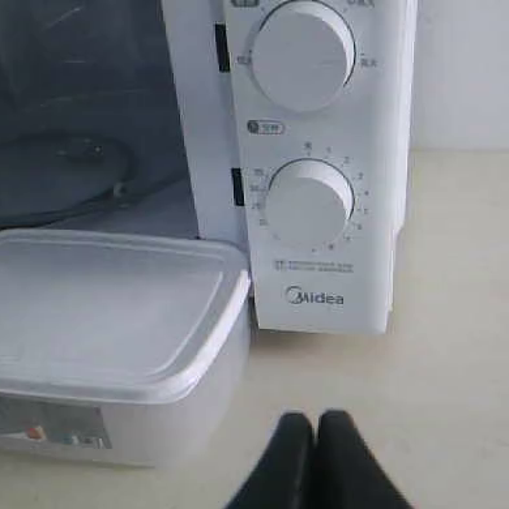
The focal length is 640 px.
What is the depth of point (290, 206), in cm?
33.0
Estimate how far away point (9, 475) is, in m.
0.341
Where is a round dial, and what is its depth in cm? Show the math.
Location: (303, 48)
Edges: (261, 30), (346, 81)
Apparent size = √((346 − 261)² + (81 − 30)²) = 99 px
Real size ≈ 4.3 cm
Depth = focal length × real size ÷ apparent size = 640 × 4.3 ÷ 99 = 27.8 cm
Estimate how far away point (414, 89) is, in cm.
63.7
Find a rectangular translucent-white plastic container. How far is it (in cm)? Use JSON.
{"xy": [89, 346], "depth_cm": 33.0}
